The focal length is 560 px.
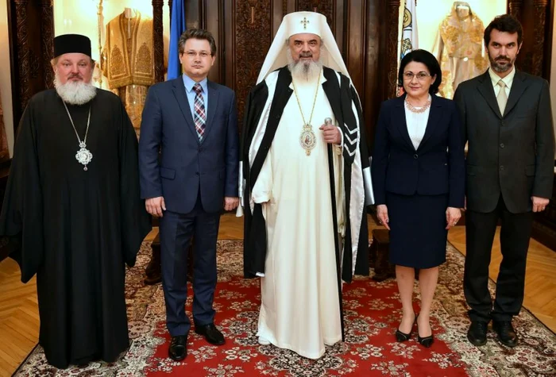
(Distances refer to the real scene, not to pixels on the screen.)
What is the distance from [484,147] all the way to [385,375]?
1.43 meters

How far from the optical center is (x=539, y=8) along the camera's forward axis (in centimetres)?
607

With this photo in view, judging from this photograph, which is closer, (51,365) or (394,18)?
(51,365)

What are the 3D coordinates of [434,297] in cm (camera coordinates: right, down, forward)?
(119, 83, 429)

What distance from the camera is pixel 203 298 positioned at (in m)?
3.45

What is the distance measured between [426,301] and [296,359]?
0.87 metres

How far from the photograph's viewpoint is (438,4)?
7152 millimetres

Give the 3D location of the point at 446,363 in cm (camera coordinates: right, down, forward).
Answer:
(96, 100, 321)

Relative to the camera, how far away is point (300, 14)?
3203 mm

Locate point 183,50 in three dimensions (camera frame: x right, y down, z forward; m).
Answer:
(-0.52, -0.77, 3.13)

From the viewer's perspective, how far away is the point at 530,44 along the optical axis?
20.6 feet

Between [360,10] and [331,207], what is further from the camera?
[360,10]

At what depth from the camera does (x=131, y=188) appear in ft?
10.5

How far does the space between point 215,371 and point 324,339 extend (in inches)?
27.1

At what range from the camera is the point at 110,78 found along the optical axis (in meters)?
7.16

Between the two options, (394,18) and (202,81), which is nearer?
(202,81)

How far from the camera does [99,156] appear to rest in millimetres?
3055

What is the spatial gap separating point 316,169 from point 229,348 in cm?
120

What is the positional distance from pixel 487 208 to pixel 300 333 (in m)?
1.32

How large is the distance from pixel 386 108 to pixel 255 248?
3.76 feet

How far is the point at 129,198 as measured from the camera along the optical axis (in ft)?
10.5
